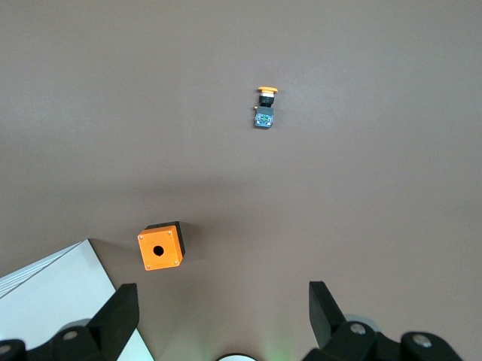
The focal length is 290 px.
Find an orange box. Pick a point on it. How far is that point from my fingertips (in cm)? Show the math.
Where the fingertips would meet: pixel (223, 287), depth ≈ 16.4 cm
Orange box: pixel (161, 244), depth ≈ 58.2 cm
Ahead = object depth − fingertip depth = 58.2 − 16.4 = 41.8 cm
Right of the fingertips ≈ -15.2 cm
Down from the fingertips ≈ 6.5 cm
Straight-line distance = √(ahead² + right² + down²) = √(41.8² + (-15.2)² + 6.5²) = 45.0 cm
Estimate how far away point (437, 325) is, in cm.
67.3
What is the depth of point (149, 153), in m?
0.616
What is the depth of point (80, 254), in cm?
59.7
